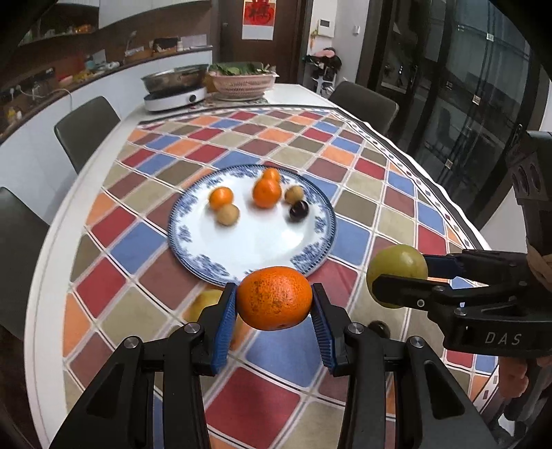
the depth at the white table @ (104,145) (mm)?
The camera is 440 mm from the white table @ (104,145).
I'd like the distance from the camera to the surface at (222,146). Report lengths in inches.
Around 16.1 in.
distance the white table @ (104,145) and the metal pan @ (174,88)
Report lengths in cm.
The distance is about 30.4 cm.
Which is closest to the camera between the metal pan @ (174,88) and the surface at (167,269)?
The surface at (167,269), by the look of it.
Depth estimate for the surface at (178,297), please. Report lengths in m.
It's roughly 0.202 m from the lens.
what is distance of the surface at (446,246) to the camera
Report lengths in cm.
27.9 cm or so.
